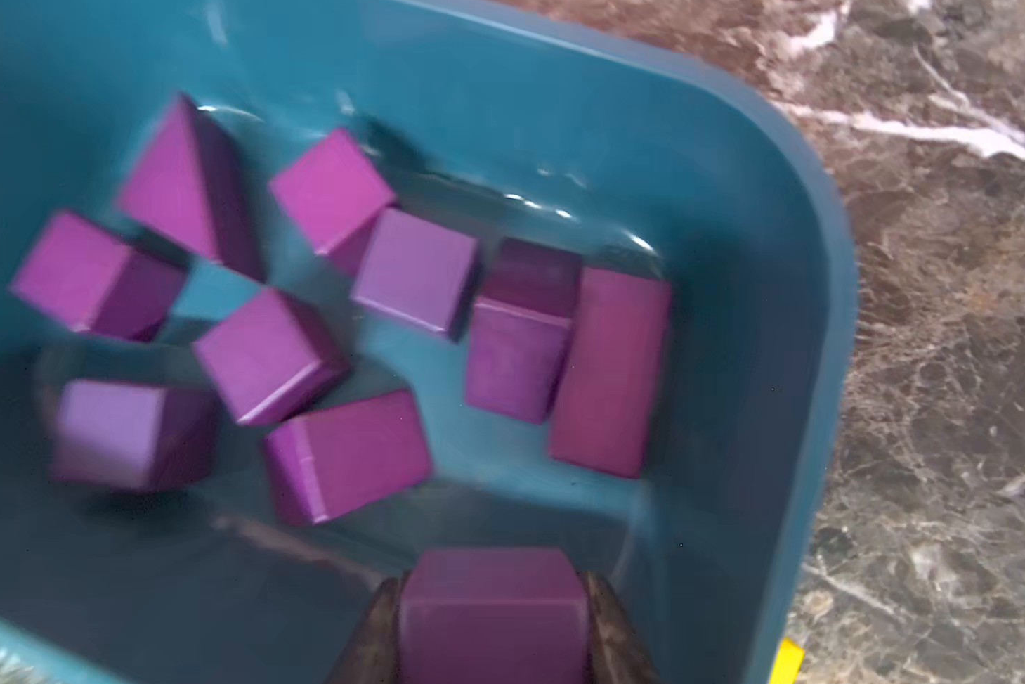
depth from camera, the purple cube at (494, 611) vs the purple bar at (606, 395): closer
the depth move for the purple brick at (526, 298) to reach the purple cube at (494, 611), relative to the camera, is closer
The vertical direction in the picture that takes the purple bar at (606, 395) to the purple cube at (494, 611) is down.
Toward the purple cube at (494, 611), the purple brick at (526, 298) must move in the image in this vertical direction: down.
